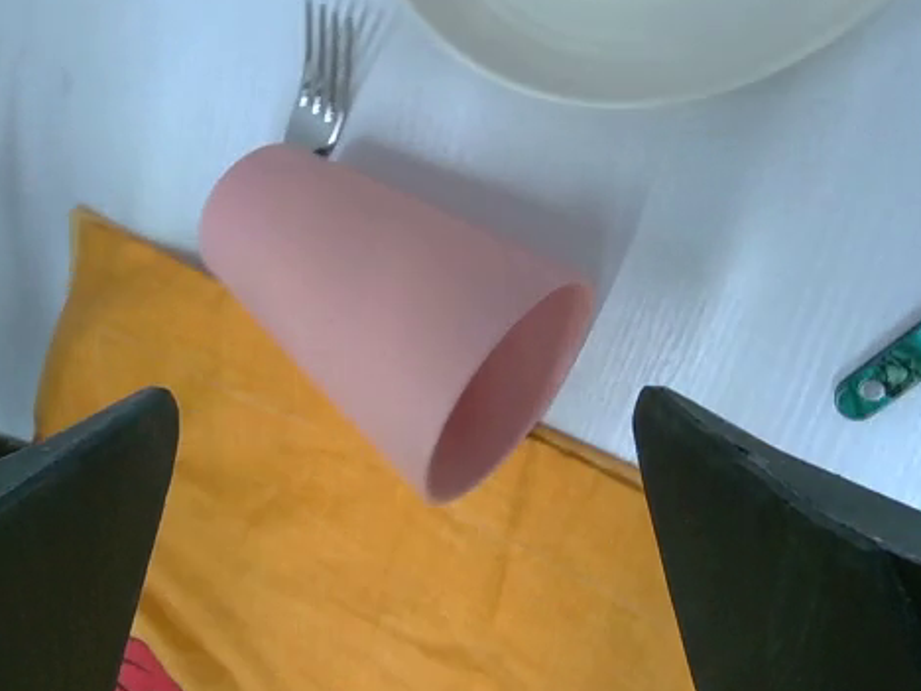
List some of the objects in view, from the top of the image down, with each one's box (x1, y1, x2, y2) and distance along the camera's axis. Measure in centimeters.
metal fork: [285, 0, 354, 157], 31.8 cm
pink plastic cup: [201, 146, 594, 502], 21.4 cm

